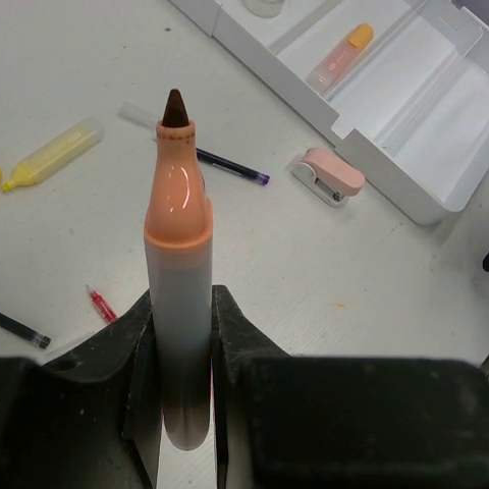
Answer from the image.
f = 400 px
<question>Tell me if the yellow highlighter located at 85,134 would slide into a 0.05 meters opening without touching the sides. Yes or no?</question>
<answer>Yes</answer>
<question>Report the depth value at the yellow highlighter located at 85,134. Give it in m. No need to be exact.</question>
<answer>0.37</answer>
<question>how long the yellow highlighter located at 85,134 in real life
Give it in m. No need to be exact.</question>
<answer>0.11</answer>
